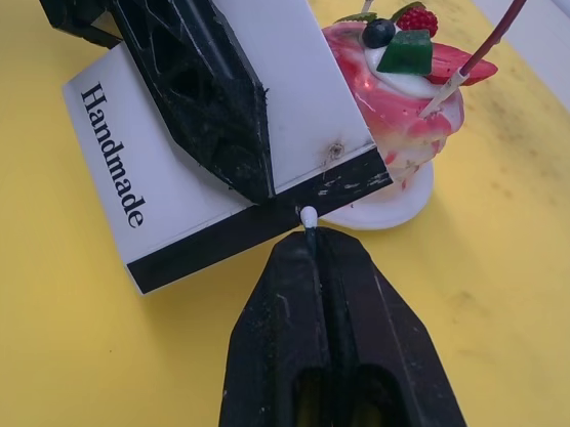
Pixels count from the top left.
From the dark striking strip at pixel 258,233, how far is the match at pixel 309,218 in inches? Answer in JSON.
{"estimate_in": 0.7}

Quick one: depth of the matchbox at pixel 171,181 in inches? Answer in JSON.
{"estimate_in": 4.6}

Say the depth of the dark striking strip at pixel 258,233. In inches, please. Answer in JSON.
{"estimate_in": 4.3}

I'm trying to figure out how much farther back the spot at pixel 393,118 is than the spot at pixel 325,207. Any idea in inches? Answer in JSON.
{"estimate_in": 2.5}

